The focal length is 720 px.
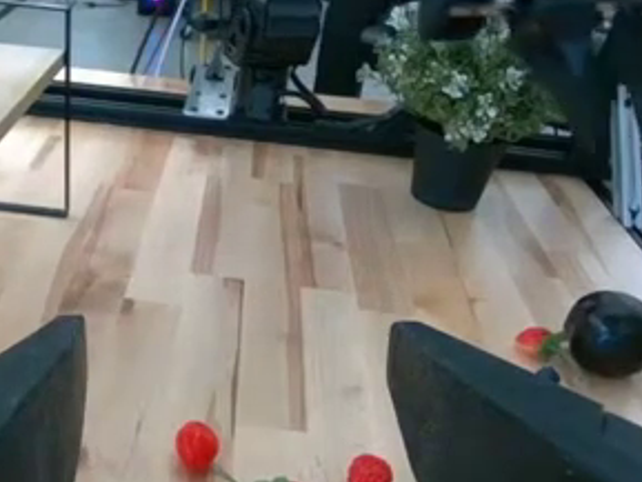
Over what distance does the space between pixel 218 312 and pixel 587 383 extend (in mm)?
259

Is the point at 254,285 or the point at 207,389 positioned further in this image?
the point at 254,285

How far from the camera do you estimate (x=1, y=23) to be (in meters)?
2.91

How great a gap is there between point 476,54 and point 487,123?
0.06m

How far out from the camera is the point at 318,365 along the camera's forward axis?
50.2cm

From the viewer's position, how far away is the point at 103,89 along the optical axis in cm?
79.2

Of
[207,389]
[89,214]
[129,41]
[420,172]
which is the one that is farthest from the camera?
[129,41]

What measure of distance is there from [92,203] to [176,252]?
0.10m

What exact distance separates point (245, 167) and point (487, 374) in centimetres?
63.5

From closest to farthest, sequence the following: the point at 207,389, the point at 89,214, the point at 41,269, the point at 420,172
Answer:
the point at 207,389, the point at 41,269, the point at 89,214, the point at 420,172

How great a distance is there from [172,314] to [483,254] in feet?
0.93

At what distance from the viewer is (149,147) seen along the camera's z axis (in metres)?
0.71

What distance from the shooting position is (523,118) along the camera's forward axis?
2.120 ft

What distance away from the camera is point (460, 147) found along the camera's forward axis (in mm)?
660

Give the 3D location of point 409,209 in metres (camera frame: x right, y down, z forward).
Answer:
(0.079, -0.029, 0.701)

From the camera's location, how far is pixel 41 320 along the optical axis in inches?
19.04

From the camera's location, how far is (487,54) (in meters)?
0.62

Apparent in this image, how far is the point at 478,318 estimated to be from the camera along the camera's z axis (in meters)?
0.58

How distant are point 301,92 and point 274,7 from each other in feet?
0.41

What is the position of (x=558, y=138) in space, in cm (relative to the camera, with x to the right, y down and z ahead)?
(24.7, -11.0, 82.9)

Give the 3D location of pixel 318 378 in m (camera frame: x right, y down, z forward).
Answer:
(-0.004, 0.092, 0.492)

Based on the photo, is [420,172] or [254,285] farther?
[420,172]
